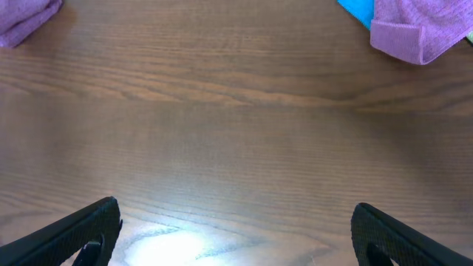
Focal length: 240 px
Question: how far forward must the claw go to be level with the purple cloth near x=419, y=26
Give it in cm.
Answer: Approx. 25.8 centimeters

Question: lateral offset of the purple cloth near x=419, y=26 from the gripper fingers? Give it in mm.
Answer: 232 millimeters right

